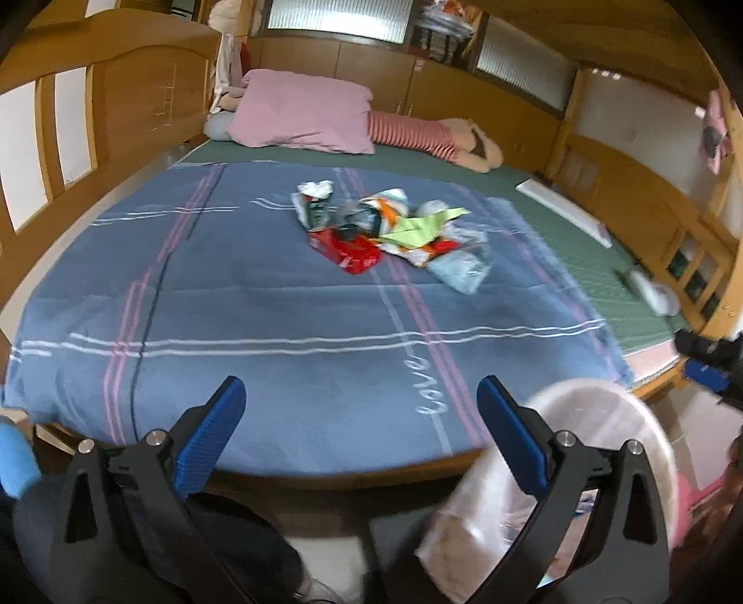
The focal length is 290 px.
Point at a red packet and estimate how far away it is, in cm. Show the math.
Pixel: (360, 254)
Endpoints: (321, 230), (372, 266)
Span in pixels = √((372 − 321)² + (266 − 230)²) = 62 px
Real span ≈ 8.9 cm
Distance = focal length × real span ÷ span in pixels = 290 × 8.9 ÷ 62 = 41.6 cm
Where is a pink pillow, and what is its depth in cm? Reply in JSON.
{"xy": [284, 108], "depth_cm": 77.9}
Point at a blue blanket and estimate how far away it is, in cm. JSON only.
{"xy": [199, 282], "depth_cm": 31.5}
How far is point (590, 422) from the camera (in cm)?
21.1
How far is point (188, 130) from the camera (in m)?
0.71
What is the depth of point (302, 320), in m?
0.30
